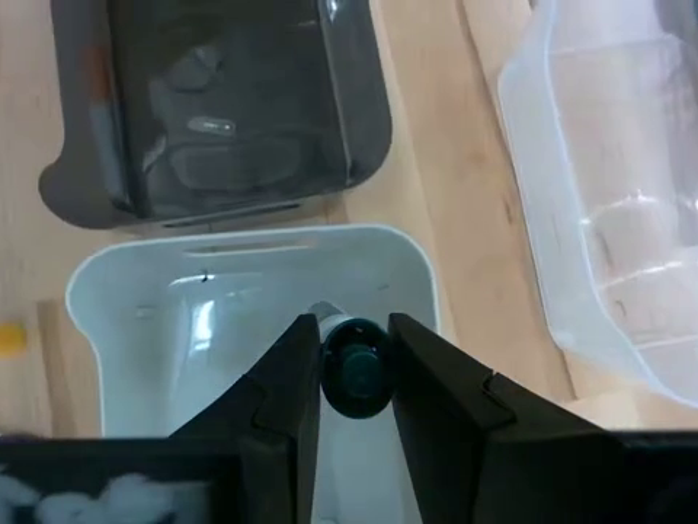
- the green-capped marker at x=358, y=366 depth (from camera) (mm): 96
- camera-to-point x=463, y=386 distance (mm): 75
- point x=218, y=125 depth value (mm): 261
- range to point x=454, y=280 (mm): 265
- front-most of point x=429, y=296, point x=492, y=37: point x=429, y=296
